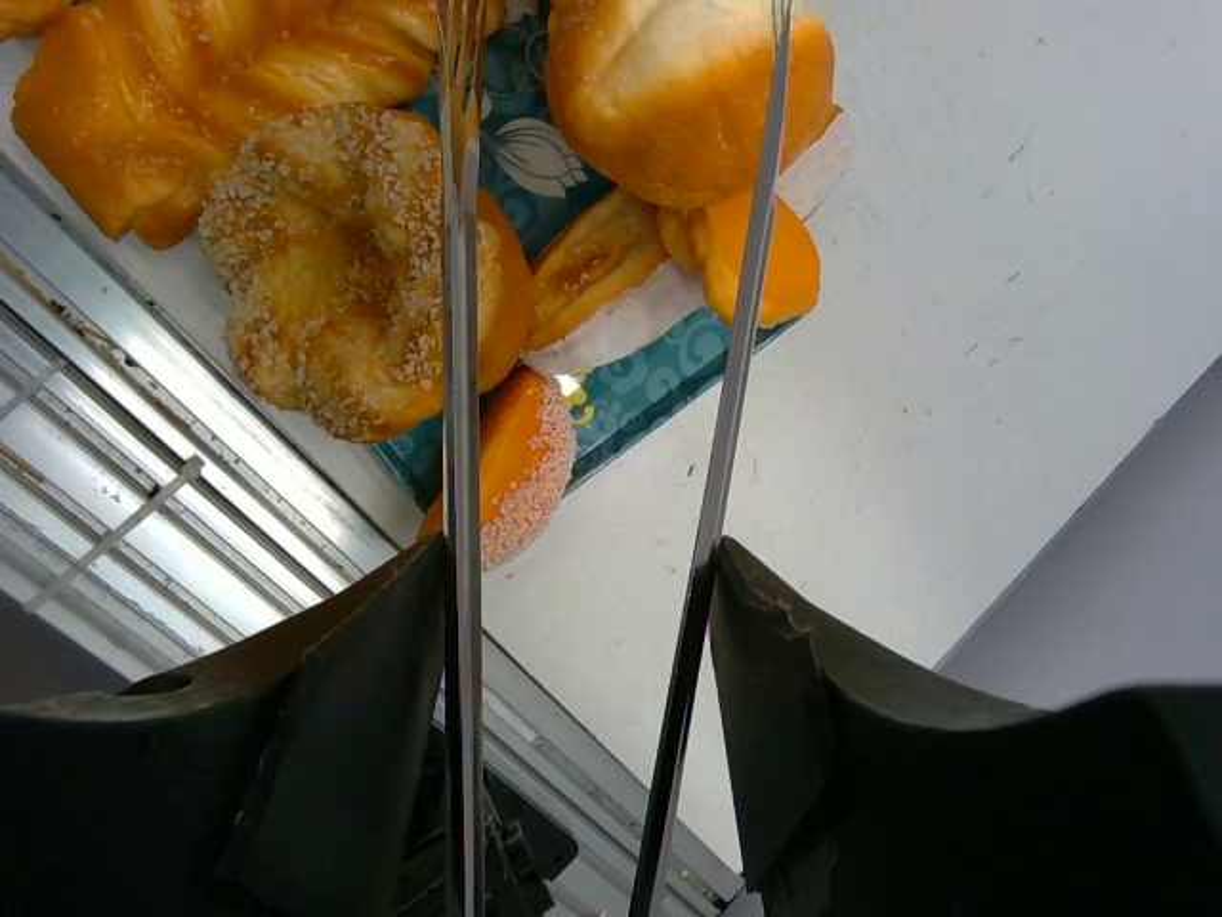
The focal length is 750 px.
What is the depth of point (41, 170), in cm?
30.7
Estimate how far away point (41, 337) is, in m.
0.33
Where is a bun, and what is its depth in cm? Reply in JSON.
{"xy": [655, 81], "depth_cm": 23.8}
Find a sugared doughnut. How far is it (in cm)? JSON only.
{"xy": [527, 440], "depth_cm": 35.3}
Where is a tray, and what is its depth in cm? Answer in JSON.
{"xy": [541, 182], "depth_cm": 38.2}
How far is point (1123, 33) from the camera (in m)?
0.51
